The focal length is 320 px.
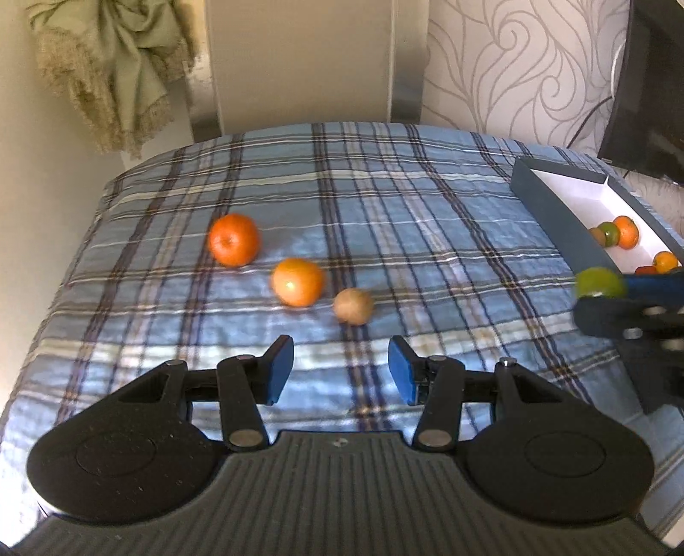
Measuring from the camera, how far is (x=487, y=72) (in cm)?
47.3

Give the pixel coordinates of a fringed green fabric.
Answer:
(115, 73)

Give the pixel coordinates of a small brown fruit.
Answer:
(352, 306)

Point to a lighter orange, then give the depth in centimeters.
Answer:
(298, 282), 19.2 centimeters

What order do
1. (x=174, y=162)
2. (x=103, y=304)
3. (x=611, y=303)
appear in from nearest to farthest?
(x=611, y=303) → (x=103, y=304) → (x=174, y=162)

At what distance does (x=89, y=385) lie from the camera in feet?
0.484

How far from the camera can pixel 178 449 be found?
5.2 centimetres

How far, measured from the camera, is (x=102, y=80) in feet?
0.820

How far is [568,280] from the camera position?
0.221 m

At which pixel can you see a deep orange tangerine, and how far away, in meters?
[234, 240], 0.217 meters

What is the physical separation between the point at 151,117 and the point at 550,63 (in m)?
0.731

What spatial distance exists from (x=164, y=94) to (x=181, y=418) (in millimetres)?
464

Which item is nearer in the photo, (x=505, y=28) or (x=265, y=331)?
(x=265, y=331)

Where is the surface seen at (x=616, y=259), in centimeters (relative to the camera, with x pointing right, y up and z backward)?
(28.1, 0.9, -23.6)

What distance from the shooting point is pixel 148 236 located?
0.865 feet

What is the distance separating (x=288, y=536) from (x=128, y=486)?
0.032 meters

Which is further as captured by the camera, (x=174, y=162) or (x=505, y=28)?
(x=505, y=28)

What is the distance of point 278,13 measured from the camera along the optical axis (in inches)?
14.04

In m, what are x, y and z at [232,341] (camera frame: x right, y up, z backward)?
(-0.067, -0.044, -0.184)

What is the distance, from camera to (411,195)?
0.308 m

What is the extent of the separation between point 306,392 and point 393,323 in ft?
0.226
